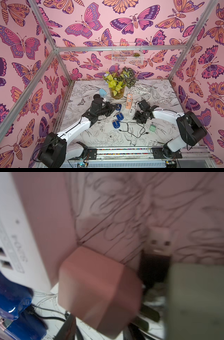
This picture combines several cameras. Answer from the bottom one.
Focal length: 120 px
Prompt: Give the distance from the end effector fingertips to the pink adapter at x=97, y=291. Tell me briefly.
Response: The distance separating the pink adapter at x=97, y=291 from the fingertips is 0.044 meters.

